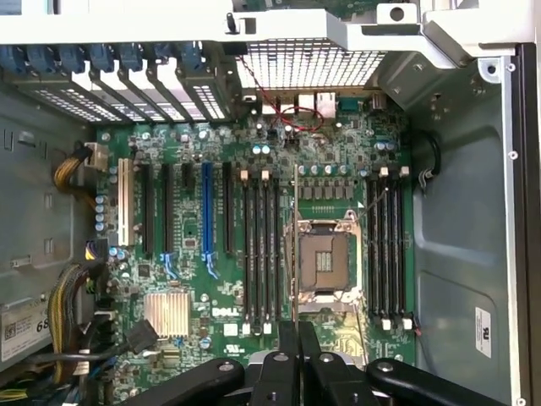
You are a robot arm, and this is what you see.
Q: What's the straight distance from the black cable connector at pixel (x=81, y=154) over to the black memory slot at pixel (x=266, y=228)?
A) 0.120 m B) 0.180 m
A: B)
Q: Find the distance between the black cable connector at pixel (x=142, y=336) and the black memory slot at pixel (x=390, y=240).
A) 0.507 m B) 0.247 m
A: B)
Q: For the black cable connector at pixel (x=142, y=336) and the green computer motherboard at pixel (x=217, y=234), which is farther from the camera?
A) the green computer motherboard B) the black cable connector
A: A)
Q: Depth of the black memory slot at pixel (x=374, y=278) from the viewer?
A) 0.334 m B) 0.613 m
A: A)
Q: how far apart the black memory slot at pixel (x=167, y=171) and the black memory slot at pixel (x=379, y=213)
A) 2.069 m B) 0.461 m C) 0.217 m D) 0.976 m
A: C)
